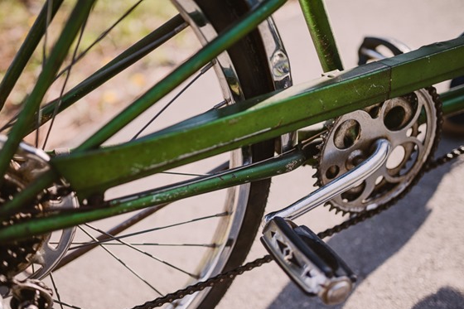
Prompt: how long the bicycle chainring at (360, 141) in real life
[cm]
Response: 18.0cm

